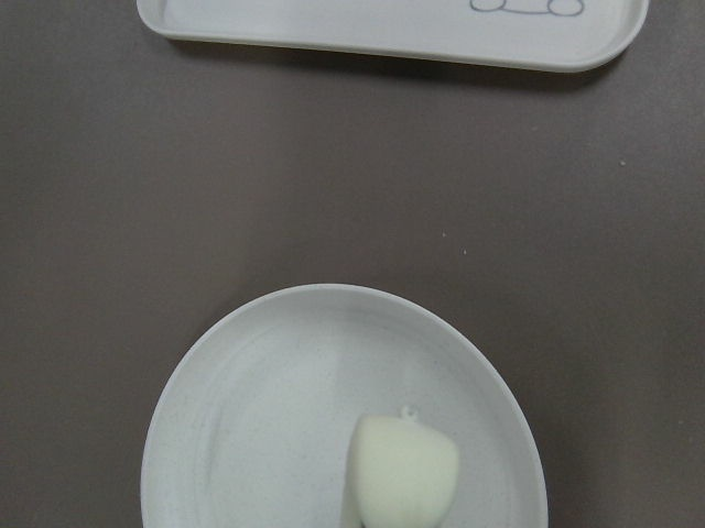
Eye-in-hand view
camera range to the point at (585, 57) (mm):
265
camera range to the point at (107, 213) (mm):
332
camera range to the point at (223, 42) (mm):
326
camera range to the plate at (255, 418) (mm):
270
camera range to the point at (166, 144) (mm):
328
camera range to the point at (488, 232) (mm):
266
